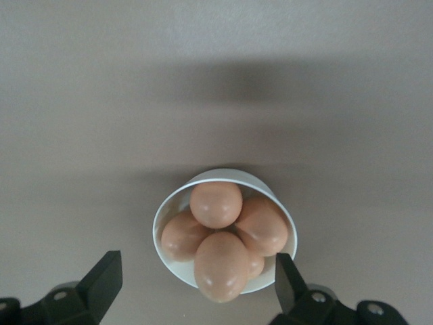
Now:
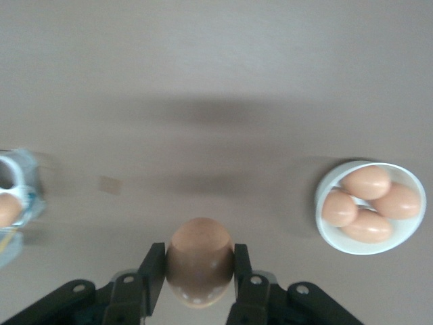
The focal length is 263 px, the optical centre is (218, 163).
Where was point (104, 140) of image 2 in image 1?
out of view
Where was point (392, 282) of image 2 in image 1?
hidden
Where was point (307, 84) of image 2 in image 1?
[129, 67]
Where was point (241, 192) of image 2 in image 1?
[90, 212]
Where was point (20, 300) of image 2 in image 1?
out of view
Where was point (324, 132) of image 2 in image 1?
[170, 132]
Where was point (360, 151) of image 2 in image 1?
[227, 156]
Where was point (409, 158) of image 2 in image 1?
[299, 163]
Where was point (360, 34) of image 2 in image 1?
out of view
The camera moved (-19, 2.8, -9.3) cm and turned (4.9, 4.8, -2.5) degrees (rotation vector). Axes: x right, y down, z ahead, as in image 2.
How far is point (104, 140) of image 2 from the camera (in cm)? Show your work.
In image 1: out of view, so can't triangulate
Estimated depth ≈ 33.5 cm
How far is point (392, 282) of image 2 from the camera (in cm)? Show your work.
In image 1: hidden, so can't triangulate
Estimated depth ≈ 38.6 cm
